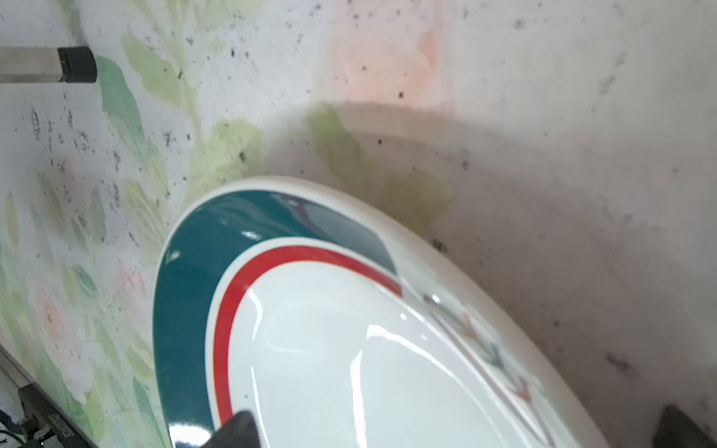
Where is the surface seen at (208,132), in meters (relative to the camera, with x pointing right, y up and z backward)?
(-0.054, 0.033, -0.184)

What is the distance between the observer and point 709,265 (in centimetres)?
7.3

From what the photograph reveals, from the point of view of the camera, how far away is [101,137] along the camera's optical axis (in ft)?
0.840

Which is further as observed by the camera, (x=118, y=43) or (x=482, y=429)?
(x=118, y=43)

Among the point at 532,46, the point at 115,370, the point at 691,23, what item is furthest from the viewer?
the point at 115,370

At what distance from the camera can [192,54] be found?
0.177 m

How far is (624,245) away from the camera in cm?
8.3

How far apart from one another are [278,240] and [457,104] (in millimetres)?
69

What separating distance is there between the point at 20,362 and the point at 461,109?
0.601 meters

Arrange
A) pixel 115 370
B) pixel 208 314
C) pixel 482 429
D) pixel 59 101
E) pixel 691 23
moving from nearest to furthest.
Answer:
pixel 691 23 < pixel 482 429 < pixel 208 314 < pixel 59 101 < pixel 115 370

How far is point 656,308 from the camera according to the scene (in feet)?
0.269

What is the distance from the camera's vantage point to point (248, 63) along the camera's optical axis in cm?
15.4

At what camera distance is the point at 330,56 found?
0.416ft

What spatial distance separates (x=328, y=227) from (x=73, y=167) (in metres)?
0.236

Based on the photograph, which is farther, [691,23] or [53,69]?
[53,69]

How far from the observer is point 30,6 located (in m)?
0.274

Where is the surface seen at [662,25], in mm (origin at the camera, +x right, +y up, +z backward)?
(53, 33, -67)

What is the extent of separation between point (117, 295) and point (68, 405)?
8.61 inches

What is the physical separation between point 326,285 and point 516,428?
0.216 feet

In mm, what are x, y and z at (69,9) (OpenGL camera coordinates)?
(-134, 97, -240)

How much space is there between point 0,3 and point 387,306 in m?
0.314

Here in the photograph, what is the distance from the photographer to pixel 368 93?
0.397 feet

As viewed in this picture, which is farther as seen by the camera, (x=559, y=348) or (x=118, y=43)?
(x=118, y=43)
